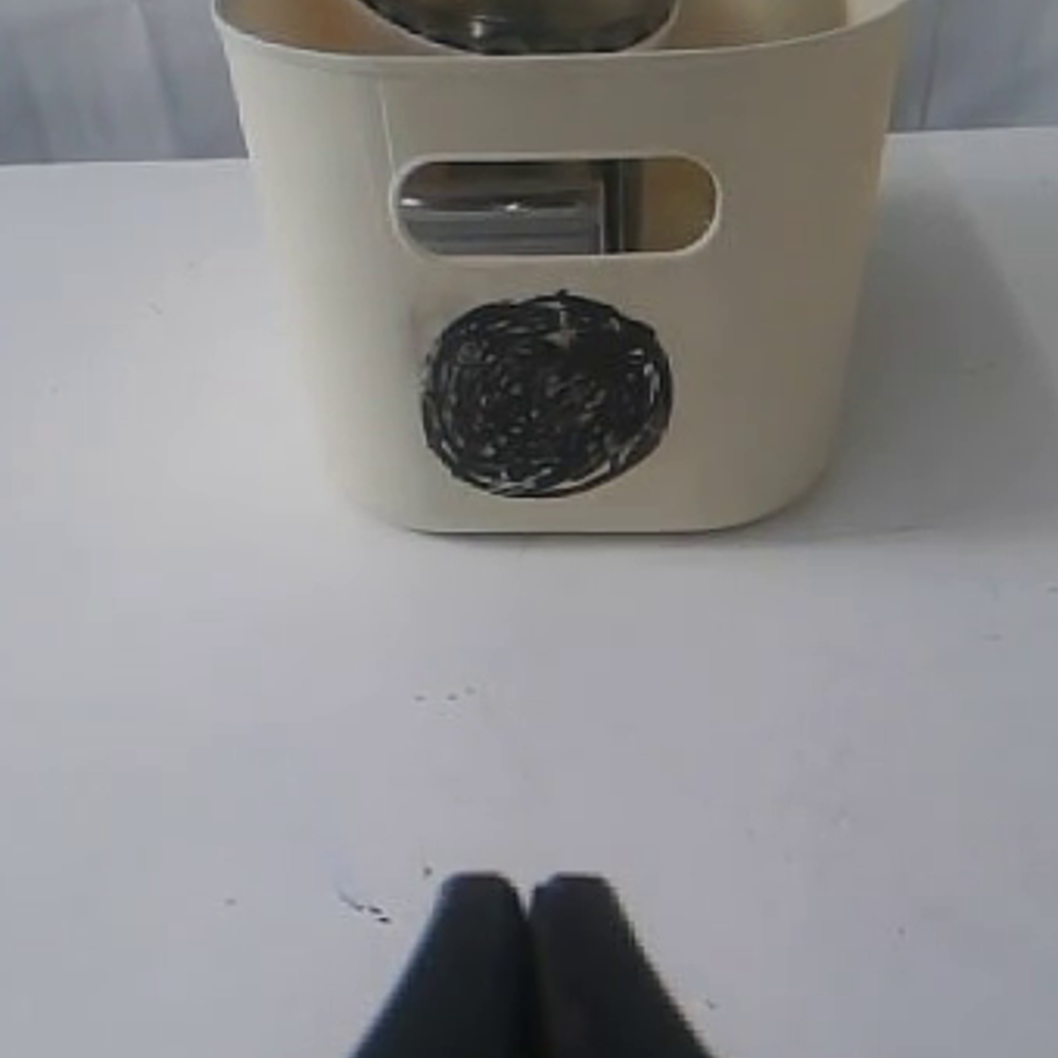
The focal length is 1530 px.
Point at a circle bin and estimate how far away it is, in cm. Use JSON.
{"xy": [645, 381], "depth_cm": 40.4}
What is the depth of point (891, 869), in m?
0.333
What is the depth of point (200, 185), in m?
0.680
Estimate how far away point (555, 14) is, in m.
0.440
